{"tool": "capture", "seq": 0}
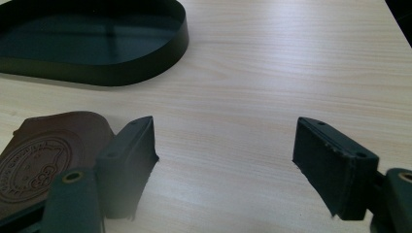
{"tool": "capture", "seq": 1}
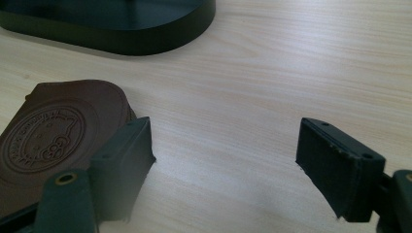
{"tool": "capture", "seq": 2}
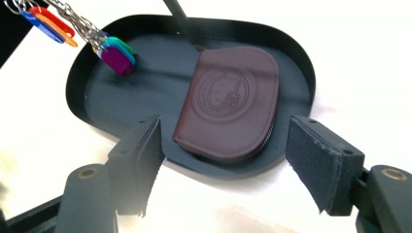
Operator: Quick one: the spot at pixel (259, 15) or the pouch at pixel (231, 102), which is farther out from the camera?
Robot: spot at pixel (259, 15)
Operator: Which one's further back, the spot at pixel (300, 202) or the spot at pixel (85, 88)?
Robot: spot at pixel (85, 88)
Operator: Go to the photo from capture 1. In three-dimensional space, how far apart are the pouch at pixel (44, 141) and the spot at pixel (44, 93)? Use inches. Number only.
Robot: 1.7
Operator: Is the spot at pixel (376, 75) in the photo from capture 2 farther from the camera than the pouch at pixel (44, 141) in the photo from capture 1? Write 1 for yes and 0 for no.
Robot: 1
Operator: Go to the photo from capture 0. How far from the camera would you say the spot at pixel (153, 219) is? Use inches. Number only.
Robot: 5.7
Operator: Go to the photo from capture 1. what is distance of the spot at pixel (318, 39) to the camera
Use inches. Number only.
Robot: 8.1
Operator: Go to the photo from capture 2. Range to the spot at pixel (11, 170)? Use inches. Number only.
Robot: 11.3
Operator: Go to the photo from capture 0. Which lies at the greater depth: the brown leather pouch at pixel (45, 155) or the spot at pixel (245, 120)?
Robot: spot at pixel (245, 120)
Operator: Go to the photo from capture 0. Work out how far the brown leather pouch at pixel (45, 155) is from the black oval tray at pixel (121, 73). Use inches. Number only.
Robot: 3.9
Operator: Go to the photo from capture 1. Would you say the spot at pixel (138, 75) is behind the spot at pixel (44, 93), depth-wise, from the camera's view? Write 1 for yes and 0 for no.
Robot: 1
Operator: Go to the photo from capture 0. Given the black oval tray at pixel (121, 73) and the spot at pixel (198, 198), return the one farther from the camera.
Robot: black oval tray at pixel (121, 73)
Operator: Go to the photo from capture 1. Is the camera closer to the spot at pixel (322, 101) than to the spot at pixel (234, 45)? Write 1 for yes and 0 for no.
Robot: 1
